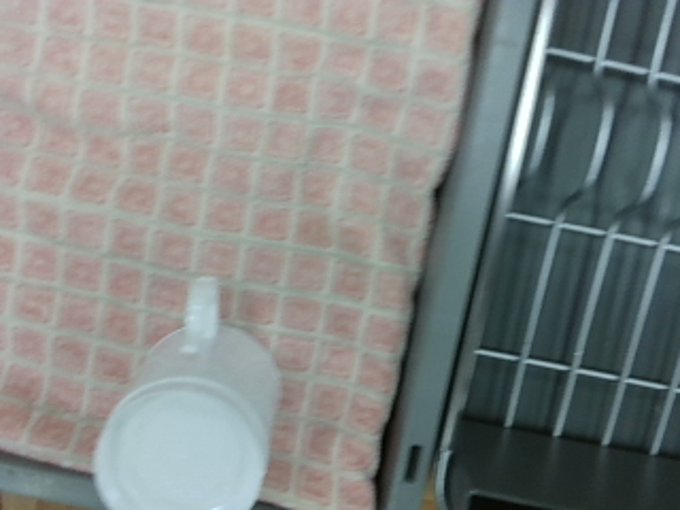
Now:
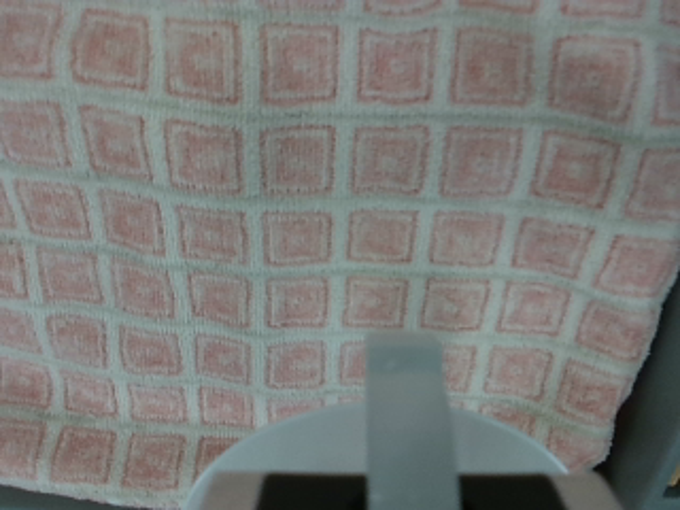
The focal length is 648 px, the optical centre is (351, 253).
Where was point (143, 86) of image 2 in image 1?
[151, 210]
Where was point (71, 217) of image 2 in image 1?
[91, 275]
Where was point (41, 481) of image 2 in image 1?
[21, 442]
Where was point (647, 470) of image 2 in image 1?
[391, 457]
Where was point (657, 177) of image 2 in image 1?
[386, 280]
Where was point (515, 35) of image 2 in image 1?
[324, 209]
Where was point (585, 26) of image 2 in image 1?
[353, 209]
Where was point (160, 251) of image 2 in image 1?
[136, 299]
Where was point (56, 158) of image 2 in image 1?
[95, 241]
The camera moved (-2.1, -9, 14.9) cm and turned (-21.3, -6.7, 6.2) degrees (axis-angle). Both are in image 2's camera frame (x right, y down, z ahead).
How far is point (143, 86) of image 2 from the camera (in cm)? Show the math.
Match in image 1: (151, 210)
Lens distortion: small
With the camera's turn undone = (151, 210) rotated by (21.3, 6.7, -6.2) degrees = (200, -24)
Shift in y = -24 - 86 = -110 px
Pixels from centre = -24 - 253 = -277 px
Depth = (focal length · move down - pixels from centre · move ahead) / shift = (648 · (-9) - (-277) · 14.9) / (-110) = (-5832 - (-4127.3)) / (-110) = -1704.7 / (-110) = 15.5 cm
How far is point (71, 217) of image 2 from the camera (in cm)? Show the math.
Match in image 1: (91, 275)
Lens distortion: small
With the camera's turn undone = (91, 275) rotated by (21.3, 6.7, -6.2) degrees = (156, 55)
Shift in y = 55 - 217 = -162 px
Pixels from centre = 55 - 253 = -198 px
Depth = (focal length · move down - pixels from centre · move ahead) / shift = (648 · (-9) - (-198) · 14.9) / (-162) = (-5832 - (-2950.2)) / (-162) = -2881.8 / (-162) = 17.8 cm
